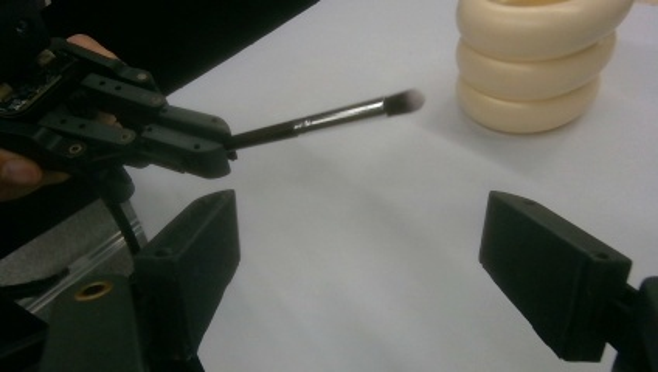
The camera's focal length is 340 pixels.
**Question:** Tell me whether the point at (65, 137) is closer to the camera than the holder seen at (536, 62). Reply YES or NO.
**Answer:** YES

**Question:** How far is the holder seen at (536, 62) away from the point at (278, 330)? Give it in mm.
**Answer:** 249

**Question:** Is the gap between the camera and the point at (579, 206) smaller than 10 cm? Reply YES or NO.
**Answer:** NO

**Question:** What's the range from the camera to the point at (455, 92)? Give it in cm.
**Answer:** 32.3

